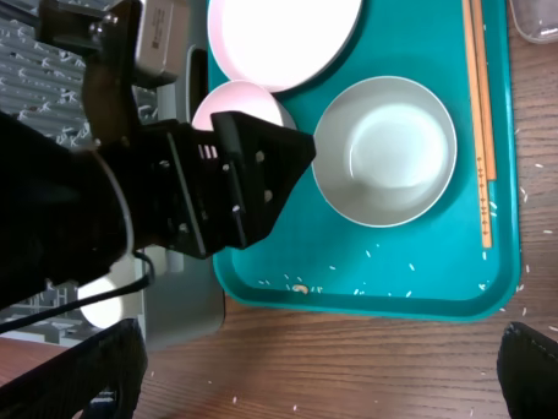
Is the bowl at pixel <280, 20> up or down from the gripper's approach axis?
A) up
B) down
A

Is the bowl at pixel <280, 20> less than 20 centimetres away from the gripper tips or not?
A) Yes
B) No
B

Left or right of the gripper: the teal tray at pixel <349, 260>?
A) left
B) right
B

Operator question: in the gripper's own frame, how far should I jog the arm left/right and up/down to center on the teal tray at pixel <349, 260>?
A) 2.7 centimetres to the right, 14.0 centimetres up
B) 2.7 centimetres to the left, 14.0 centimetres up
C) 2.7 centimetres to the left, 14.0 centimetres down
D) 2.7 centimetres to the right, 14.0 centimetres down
D

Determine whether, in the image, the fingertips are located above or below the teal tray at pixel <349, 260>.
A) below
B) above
A

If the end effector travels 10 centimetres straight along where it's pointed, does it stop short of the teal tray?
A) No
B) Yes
B

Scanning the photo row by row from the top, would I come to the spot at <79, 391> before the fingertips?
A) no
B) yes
A

